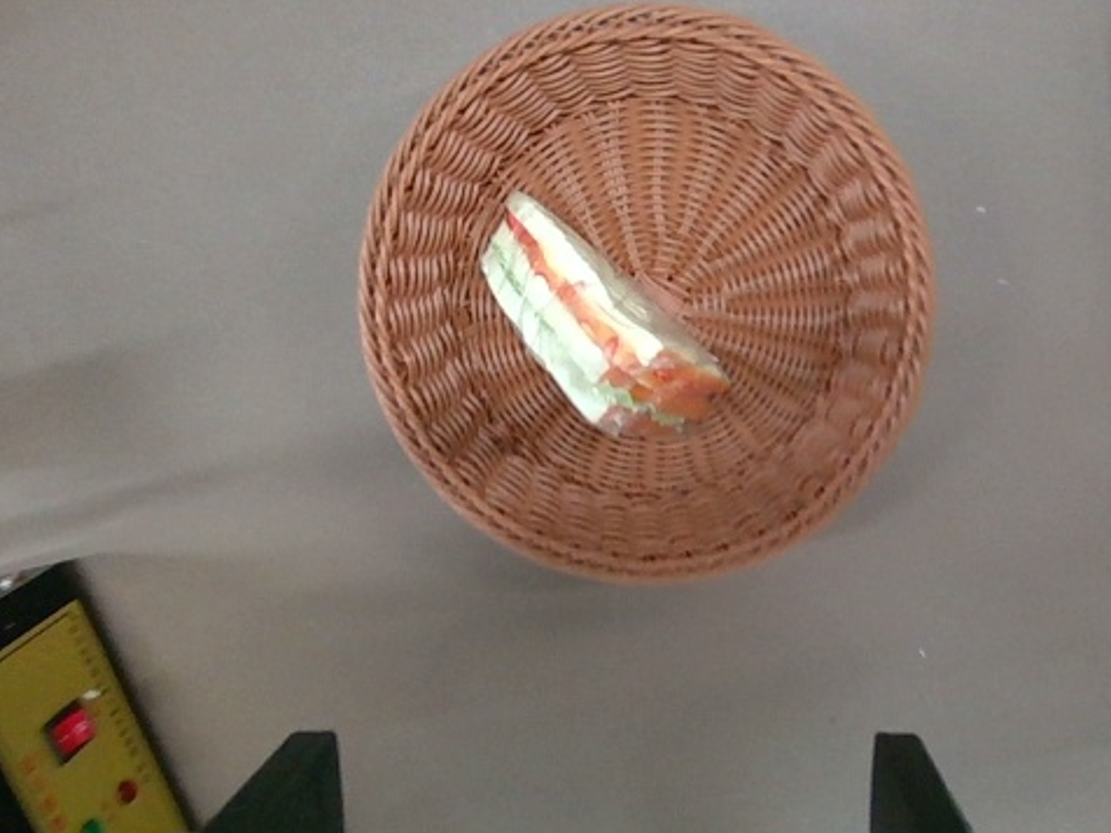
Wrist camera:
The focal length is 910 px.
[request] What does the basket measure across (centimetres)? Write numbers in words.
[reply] twenty-nine centimetres
